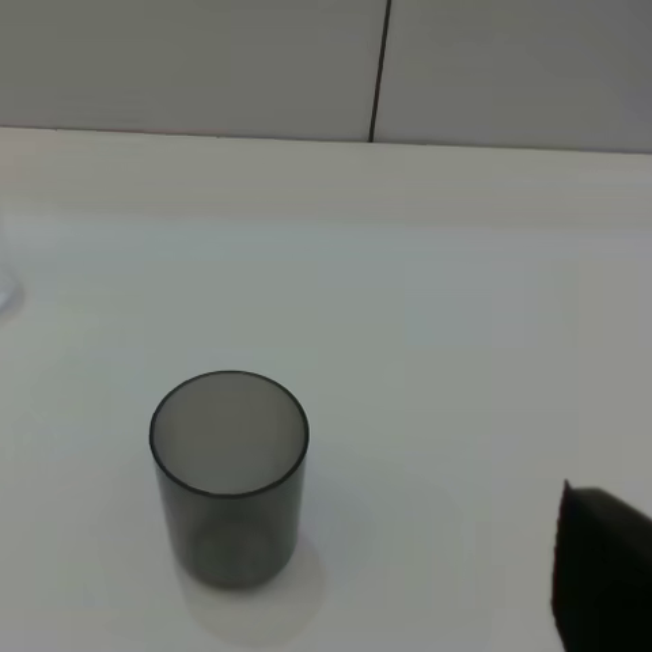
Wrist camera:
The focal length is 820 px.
wondering how long the dark grey cup is
(in centimeters) Round it. Tell me briefly.
Judging from the image, the dark grey cup is about 10 cm long.
Judging by the image, how wide do you think the dark grey cup is? (in centimeters) Round it. Tell me briefly.
A grasp on the dark grey cup requires a jaw opening of about 6 cm.
